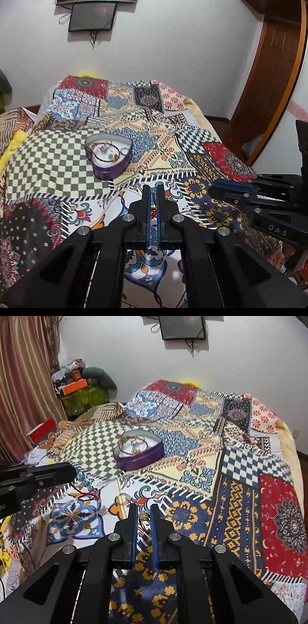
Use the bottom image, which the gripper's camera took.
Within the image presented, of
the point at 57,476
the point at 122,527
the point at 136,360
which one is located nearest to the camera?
the point at 122,527

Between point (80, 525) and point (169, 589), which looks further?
point (80, 525)

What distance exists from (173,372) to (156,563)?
60.52 inches

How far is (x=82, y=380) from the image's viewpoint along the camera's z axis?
1202 mm

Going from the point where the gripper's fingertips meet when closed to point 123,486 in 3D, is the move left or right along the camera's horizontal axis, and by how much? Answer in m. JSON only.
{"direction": "left", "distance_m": 0.035}

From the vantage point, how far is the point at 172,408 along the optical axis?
1.881 ft

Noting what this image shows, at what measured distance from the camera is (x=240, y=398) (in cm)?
56.3

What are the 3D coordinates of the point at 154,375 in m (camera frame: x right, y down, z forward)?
(0.027, -0.979, 1.303)

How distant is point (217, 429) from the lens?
0.388 metres

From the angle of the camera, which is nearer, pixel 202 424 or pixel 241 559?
pixel 241 559

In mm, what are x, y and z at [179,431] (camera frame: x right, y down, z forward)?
(65, -98, 359)

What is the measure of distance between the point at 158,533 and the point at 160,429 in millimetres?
318

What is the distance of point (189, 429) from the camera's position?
14.62 inches

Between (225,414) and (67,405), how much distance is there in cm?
172.2

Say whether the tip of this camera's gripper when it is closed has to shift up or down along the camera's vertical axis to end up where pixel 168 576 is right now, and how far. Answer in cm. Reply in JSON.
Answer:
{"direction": "down", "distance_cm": 5.9}

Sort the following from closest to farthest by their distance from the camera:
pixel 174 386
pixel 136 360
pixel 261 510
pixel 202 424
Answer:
1. pixel 261 510
2. pixel 202 424
3. pixel 174 386
4. pixel 136 360

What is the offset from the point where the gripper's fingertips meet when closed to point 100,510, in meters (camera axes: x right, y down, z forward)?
(-0.062, 0.015, 0.055)

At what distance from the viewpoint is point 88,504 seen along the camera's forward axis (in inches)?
7.53

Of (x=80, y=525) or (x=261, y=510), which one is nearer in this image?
(x=80, y=525)

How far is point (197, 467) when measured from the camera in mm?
239

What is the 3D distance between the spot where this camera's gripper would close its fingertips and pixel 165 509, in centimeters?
6.3

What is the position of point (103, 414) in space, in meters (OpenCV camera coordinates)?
(-0.389, -0.433, 1.031)

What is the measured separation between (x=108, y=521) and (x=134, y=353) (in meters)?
1.632

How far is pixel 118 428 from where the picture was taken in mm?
385

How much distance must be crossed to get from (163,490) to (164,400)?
0.510 metres

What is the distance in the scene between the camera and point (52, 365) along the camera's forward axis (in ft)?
4.117

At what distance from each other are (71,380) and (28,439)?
0.863 metres
